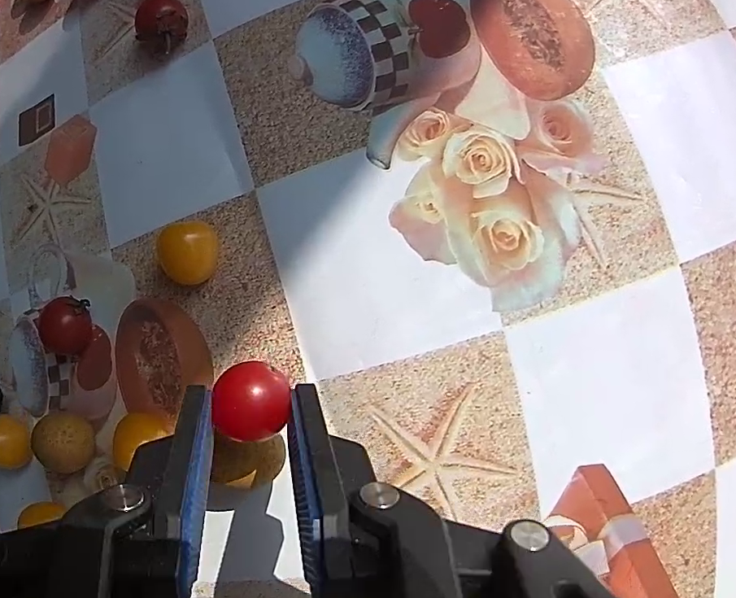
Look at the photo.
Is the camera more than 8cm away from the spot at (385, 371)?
Yes.
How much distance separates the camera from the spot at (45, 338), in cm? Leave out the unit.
15.6
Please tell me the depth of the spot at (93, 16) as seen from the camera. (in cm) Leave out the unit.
18.0
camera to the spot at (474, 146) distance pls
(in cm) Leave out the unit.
14.9
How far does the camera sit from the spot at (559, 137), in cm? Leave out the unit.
14.5
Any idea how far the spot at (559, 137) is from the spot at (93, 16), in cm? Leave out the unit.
20.5
